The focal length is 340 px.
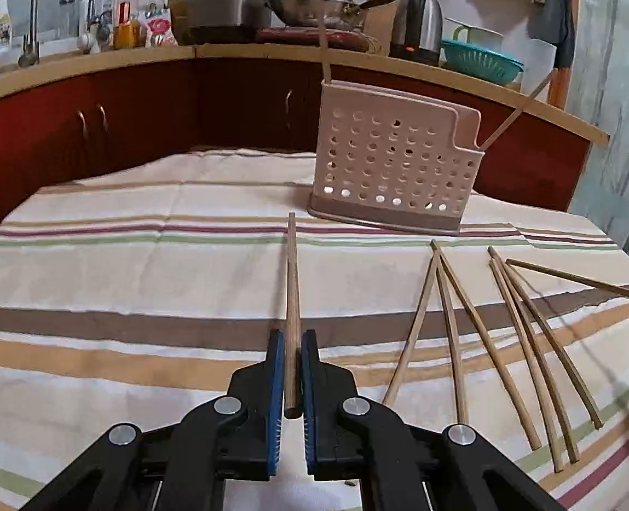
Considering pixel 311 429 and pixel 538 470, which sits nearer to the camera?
pixel 311 429

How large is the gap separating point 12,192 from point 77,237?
393mm

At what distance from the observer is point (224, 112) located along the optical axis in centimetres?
91.6

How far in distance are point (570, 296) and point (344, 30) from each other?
979mm

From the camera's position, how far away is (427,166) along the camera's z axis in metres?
0.334

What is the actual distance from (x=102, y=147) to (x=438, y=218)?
0.733 metres

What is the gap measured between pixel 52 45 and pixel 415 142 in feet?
4.336

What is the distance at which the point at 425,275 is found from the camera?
12.25 inches

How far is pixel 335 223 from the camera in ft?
1.224

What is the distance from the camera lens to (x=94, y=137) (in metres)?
0.621

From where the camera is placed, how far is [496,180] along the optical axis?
2.389 feet

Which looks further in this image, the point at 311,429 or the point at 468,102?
the point at 468,102

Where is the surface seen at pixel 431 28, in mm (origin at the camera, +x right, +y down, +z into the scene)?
(329, -617, 732)

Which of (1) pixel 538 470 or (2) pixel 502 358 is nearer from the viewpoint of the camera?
(1) pixel 538 470

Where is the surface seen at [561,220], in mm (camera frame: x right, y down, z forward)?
(457, -64, 500)

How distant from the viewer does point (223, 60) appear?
32.36 inches

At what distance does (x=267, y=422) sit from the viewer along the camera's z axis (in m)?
0.074
